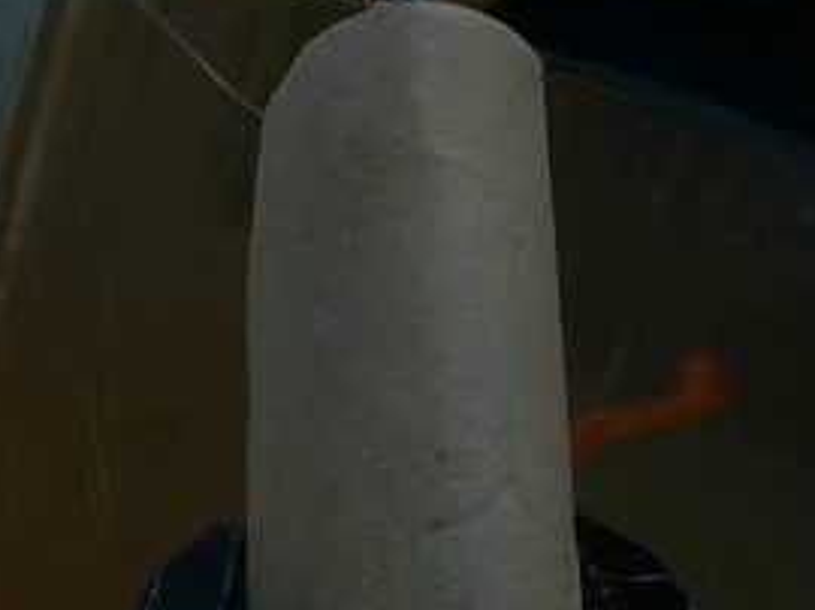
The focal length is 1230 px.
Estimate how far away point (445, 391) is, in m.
0.082
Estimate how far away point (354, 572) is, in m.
0.077
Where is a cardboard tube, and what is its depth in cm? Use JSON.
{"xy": [418, 590], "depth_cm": 7.5}
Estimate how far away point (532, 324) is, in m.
0.088
